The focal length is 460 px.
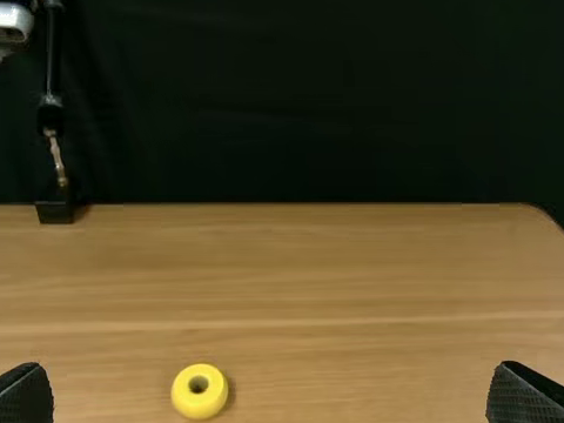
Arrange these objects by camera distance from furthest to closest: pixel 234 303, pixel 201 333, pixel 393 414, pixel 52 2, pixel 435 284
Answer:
pixel 52 2, pixel 435 284, pixel 234 303, pixel 201 333, pixel 393 414

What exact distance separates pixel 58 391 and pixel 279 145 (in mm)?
470

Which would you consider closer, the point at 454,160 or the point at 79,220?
the point at 79,220

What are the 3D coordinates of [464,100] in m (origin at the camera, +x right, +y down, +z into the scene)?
(0.278, -0.169, 0.705)

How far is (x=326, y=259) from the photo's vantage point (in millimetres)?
570

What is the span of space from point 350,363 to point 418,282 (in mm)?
153

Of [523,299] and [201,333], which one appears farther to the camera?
[523,299]

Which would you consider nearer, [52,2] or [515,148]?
[52,2]

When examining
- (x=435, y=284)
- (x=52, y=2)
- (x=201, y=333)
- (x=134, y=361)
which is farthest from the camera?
(x=52, y=2)

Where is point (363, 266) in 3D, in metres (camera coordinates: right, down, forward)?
(0.100, 0.067, 0.561)

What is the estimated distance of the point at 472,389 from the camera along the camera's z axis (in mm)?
420

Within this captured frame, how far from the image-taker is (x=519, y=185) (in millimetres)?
792

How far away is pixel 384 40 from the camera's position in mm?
652

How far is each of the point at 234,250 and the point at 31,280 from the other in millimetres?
239

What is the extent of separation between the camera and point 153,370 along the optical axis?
0.42m

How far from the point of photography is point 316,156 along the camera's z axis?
0.74m

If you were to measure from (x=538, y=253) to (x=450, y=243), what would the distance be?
0.11m

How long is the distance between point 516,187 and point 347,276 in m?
0.43

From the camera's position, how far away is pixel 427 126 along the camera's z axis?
725mm

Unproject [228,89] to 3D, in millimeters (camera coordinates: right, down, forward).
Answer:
(-79, -180, 677)

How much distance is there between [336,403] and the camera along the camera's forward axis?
400mm

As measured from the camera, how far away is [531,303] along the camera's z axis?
0.52 metres

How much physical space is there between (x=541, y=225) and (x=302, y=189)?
0.36 metres
